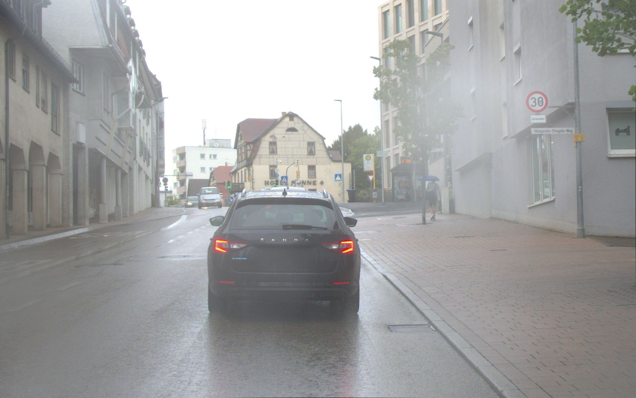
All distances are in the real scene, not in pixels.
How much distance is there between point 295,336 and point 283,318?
0.34 meters

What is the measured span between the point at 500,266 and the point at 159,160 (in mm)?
57503

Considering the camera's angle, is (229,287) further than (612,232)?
No

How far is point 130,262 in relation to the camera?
23937mm

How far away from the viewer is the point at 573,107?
2905 cm

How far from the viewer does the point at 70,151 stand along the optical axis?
46167 millimetres

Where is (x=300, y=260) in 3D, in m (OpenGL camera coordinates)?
(-0.17, -0.70, -12.18)

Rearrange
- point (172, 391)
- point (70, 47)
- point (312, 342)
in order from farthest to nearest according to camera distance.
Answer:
point (70, 47) > point (312, 342) > point (172, 391)

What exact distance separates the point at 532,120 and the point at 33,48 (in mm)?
17293

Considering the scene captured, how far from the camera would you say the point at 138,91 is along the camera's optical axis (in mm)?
54945

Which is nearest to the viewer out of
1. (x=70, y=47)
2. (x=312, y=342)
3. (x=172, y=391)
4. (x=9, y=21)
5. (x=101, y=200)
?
(x=172, y=391)

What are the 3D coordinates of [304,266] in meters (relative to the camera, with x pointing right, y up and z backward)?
(-0.13, -0.76, -12.15)

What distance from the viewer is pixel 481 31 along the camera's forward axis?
146 ft

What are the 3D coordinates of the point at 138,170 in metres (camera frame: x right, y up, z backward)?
(-9.56, 1.28, -61.10)

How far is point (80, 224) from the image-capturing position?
47.0 metres

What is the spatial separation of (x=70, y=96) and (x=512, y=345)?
126 ft

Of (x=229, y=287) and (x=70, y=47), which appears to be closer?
(x=229, y=287)

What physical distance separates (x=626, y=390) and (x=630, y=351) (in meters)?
1.71

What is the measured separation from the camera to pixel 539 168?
118 ft

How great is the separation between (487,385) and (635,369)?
123 cm

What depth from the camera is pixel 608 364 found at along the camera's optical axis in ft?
30.8

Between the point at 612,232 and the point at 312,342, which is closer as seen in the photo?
the point at 312,342

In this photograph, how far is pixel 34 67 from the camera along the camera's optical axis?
1558 inches
